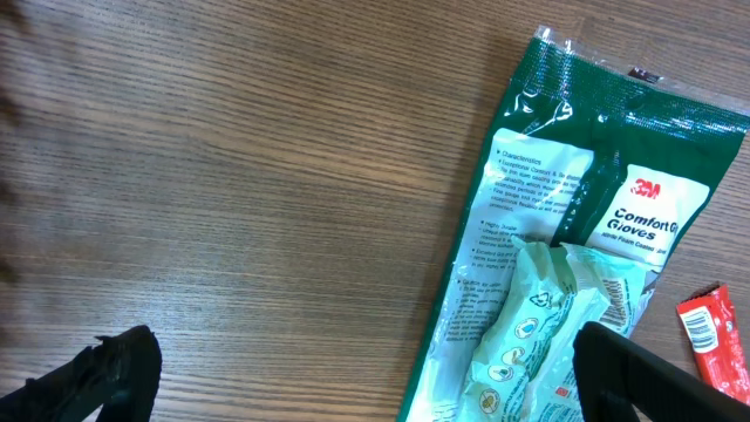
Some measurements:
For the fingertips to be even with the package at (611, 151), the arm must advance 11 cm.
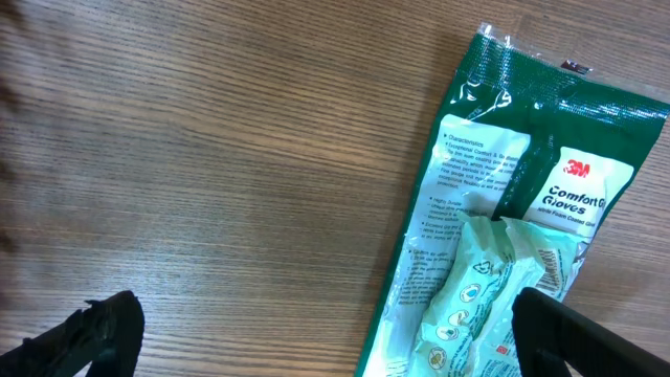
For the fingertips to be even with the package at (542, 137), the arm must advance 11 cm.
